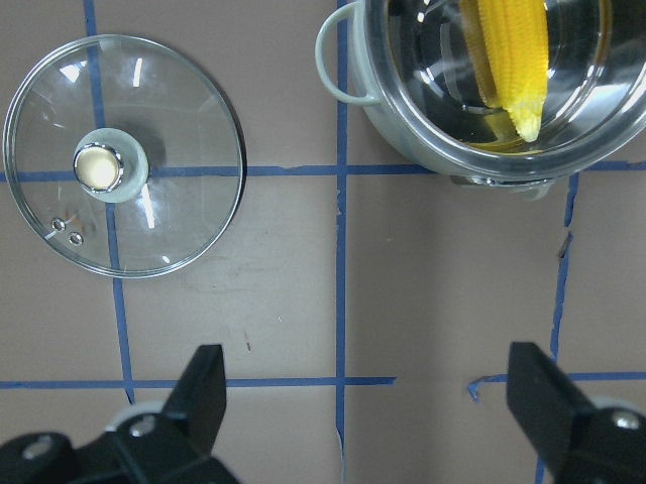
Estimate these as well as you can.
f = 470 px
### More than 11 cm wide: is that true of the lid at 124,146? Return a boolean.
True

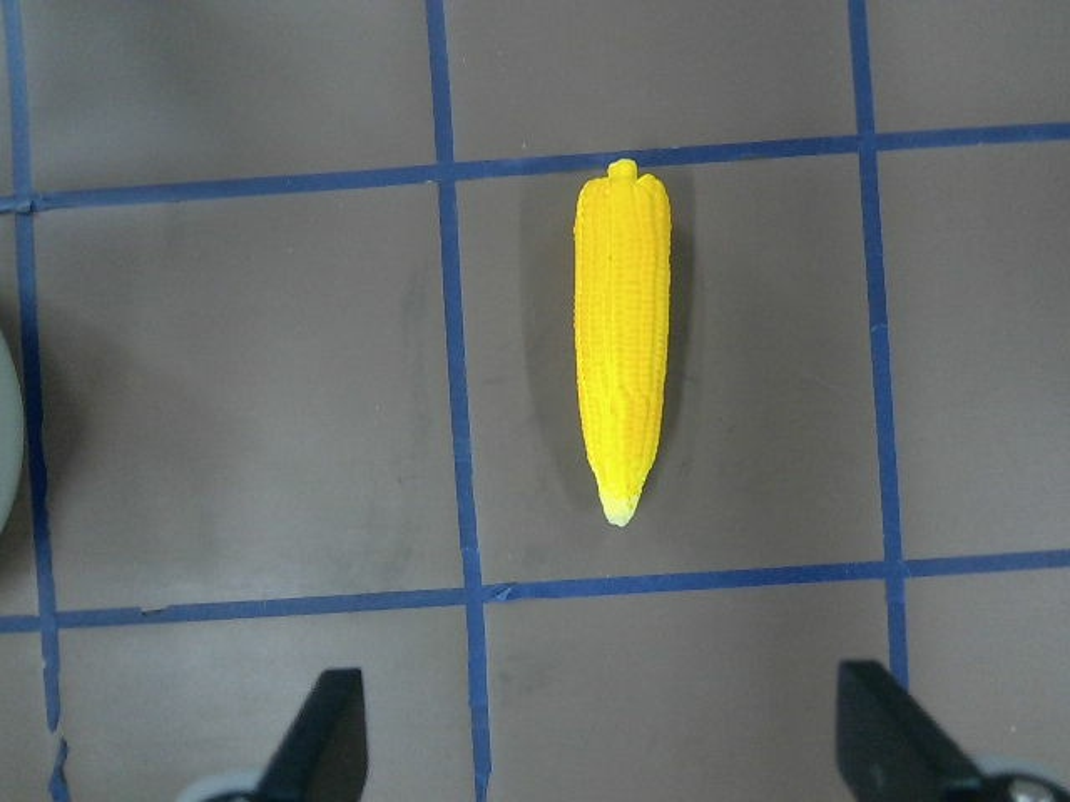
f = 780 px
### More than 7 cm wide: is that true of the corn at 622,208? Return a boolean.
False

